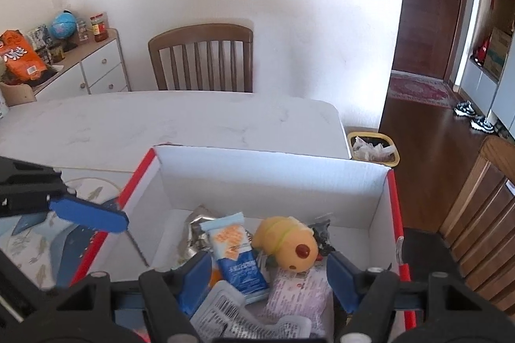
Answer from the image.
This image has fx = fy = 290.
Can you estimate how wide the packet at (229,240) actually is? -> 3.9 centimetres or so.
What size is the packet at (229,240) along its longest edge? -> Somewhere around 9.4 centimetres.
The box at (501,41) from the packet at (229,240), distance? -> Around 260.3 centimetres, point to point.
Which one's nearer, the box at (501,41) or the packet at (229,240)? -> The packet is closest.
